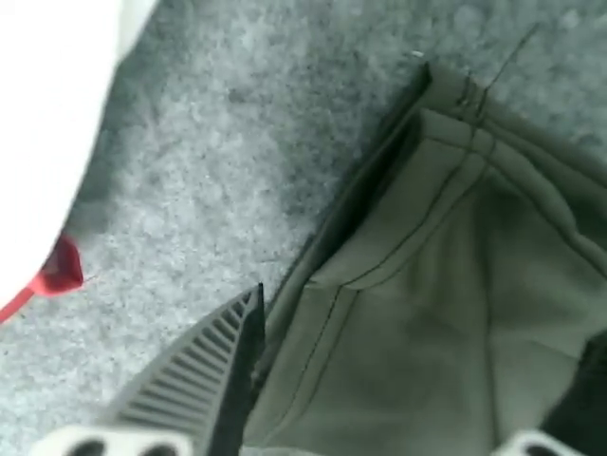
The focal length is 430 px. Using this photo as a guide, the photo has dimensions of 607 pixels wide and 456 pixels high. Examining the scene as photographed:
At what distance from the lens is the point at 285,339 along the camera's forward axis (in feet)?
0.51

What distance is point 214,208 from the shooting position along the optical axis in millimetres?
143

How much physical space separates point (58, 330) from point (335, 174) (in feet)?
0.41

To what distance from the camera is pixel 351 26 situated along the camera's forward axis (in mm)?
116

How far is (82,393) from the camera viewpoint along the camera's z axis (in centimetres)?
18.7

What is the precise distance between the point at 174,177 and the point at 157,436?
0.08 metres

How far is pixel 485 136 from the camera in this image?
13.0cm

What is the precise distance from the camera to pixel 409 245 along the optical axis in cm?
14.0

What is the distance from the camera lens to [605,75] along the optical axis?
0.400 ft

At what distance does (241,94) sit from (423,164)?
5.8 cm

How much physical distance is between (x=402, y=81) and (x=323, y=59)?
23 mm

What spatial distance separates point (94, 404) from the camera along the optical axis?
189 mm

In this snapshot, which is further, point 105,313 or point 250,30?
point 105,313

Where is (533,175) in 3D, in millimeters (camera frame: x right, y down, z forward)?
(71, -15, 128)

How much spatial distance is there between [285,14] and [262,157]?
0.04 metres

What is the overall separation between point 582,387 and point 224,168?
106 millimetres

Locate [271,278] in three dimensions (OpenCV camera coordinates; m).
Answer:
(-0.008, 0.020, 0.157)

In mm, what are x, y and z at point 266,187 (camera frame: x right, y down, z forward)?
(-9, -12, 139)

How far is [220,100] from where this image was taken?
12.5cm
